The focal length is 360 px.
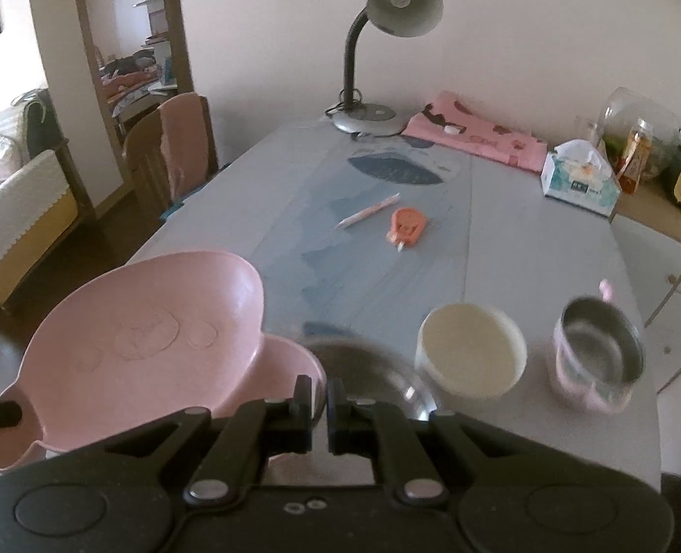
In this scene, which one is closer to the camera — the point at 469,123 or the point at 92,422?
the point at 92,422

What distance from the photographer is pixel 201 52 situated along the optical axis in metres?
1.02

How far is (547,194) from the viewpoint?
650 mm

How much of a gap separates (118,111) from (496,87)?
3188 mm

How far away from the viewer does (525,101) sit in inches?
32.89

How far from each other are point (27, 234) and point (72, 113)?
732 mm

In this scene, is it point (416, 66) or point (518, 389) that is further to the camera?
point (416, 66)

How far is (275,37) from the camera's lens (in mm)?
928

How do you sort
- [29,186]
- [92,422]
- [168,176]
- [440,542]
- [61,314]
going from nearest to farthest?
[440,542]
[92,422]
[61,314]
[168,176]
[29,186]

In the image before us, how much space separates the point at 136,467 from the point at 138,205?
7.627 ft

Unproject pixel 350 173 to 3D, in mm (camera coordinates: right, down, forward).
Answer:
(20, -198, 680)

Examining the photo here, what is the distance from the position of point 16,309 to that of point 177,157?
53.14 inches

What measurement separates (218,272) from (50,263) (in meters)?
2.08

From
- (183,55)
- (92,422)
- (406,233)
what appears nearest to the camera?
(92,422)

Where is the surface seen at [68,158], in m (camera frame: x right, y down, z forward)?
(-1.443, -0.667, 1.479)

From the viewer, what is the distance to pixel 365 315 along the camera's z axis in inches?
17.29

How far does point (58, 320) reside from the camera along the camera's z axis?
19.7 cm

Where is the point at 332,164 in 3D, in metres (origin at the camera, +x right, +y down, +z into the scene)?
(-0.015, -0.223, 0.704)

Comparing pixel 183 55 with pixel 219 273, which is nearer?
pixel 219 273

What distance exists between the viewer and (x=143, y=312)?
21.9 centimetres

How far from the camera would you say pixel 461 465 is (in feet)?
0.21

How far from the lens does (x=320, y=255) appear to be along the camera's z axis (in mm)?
512

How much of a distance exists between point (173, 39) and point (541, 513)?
9.945 feet
